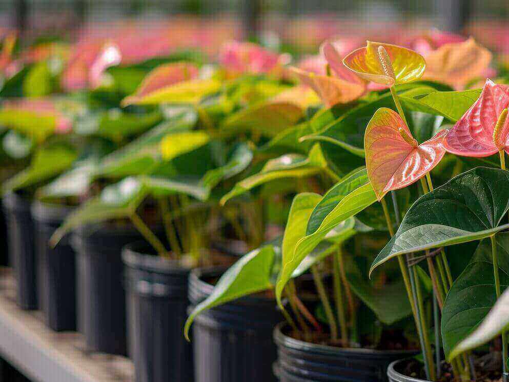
If you measured from the camera, would the green stem at (325, 301) or the pink anthurium flower at (501, 123) be closer? Return JSON. -> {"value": "pink anthurium flower"}
Camera distance of the plant stem at (412, 301) in m? No need to be exact. Return JSON. -> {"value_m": 1.06}
